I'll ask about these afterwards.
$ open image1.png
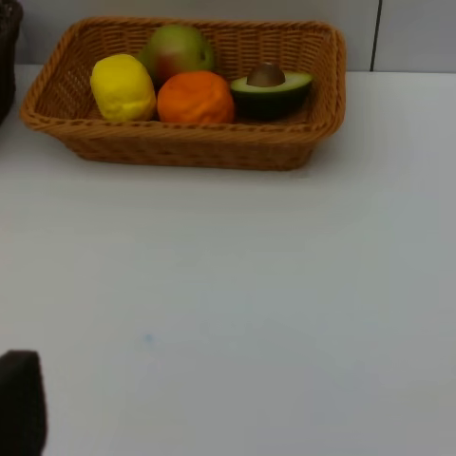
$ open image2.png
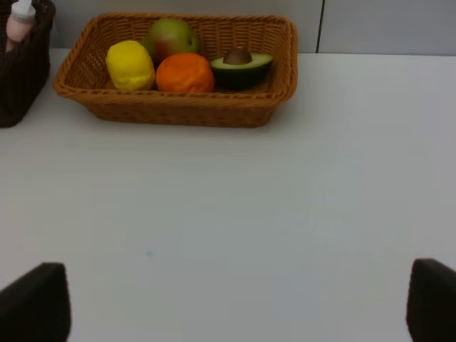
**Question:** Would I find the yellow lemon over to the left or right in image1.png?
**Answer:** left

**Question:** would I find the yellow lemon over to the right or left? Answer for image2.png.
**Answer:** left

